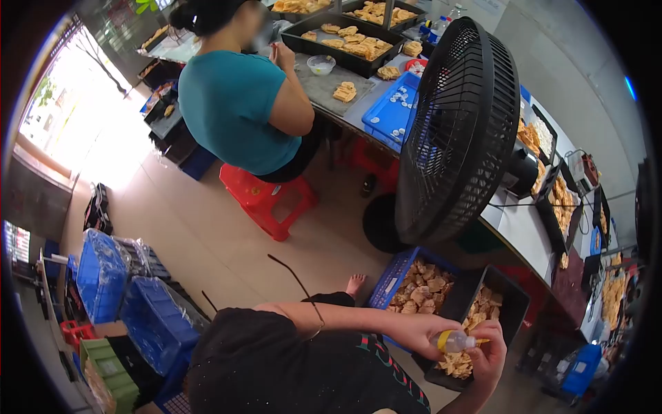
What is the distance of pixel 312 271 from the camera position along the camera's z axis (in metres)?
1.237

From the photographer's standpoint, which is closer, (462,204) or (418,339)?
(462,204)

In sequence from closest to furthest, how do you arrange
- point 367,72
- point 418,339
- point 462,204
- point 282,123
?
point 462,204, point 418,339, point 282,123, point 367,72

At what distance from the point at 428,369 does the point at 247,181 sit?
1.079 metres

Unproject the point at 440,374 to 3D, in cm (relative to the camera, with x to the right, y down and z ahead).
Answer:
(47.8, 68.6, 61.1)

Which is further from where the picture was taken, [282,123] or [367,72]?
[367,72]

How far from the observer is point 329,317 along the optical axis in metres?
0.304

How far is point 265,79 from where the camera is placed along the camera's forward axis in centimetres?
37.3

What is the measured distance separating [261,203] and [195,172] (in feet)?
2.620

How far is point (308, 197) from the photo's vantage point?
1.182 m

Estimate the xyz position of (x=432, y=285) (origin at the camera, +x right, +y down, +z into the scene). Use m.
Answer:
(0.525, 0.365, 0.931)

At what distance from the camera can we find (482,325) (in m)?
0.217

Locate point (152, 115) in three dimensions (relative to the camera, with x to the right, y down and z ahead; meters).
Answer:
(-1.311, -0.728, 1.032)

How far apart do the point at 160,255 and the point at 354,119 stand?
2.077 metres

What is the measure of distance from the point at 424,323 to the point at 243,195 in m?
0.829

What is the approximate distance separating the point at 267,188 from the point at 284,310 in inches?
25.85

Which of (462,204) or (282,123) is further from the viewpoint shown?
(282,123)

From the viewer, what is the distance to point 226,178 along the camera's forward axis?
89.0 cm

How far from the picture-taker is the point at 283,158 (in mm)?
693

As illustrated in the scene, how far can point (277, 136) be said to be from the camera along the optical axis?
1.868 feet

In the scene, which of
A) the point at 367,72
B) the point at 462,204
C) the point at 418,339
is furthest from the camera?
the point at 367,72

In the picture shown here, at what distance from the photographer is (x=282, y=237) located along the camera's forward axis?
49.10 inches

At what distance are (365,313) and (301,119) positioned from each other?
506mm
